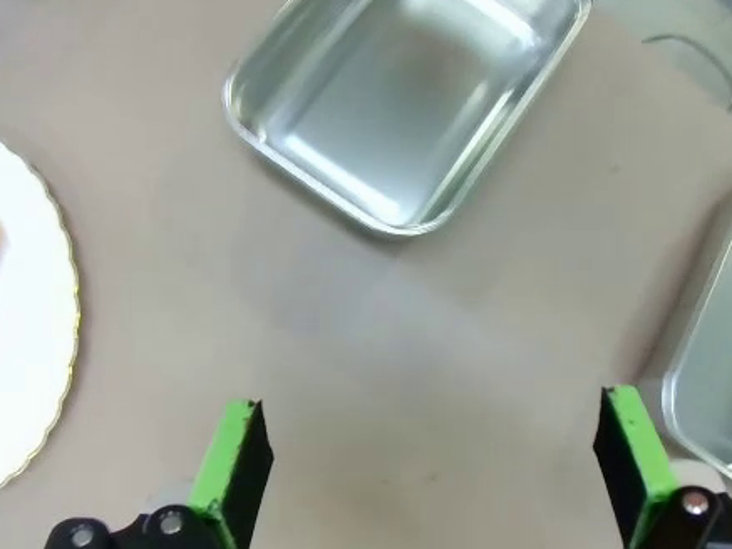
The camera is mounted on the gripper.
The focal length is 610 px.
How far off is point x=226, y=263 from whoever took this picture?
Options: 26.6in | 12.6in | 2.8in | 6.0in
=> 12.6in
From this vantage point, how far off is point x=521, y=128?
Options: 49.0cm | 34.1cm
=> 34.1cm
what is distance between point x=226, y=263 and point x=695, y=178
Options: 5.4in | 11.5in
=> 11.5in
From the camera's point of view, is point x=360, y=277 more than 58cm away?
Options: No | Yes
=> No
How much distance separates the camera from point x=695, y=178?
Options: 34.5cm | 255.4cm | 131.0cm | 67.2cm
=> 34.5cm
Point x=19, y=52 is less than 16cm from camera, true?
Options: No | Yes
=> No
